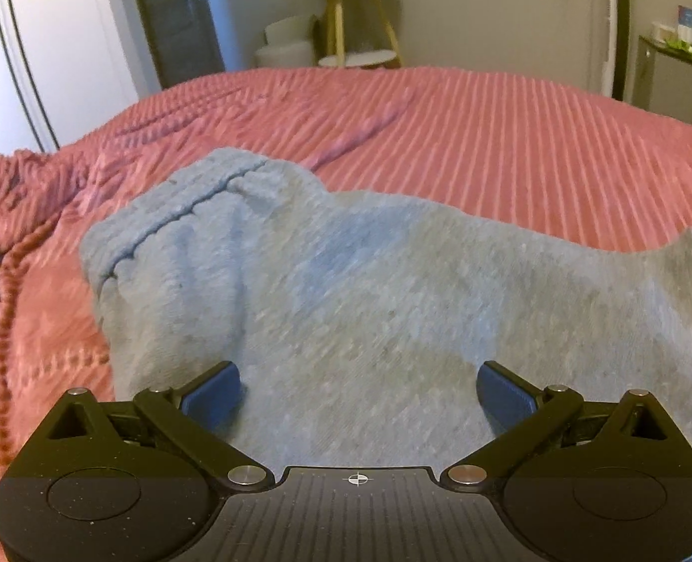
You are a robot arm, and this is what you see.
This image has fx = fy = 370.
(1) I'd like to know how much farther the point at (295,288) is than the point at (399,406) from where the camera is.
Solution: Estimated 46 mm.
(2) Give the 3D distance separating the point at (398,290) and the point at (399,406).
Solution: Close to 60 mm.
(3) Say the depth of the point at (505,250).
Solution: About 183 mm.
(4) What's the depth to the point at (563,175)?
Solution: Its depth is about 269 mm.
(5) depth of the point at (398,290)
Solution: I'd say 184 mm.
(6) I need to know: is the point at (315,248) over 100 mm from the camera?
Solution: yes
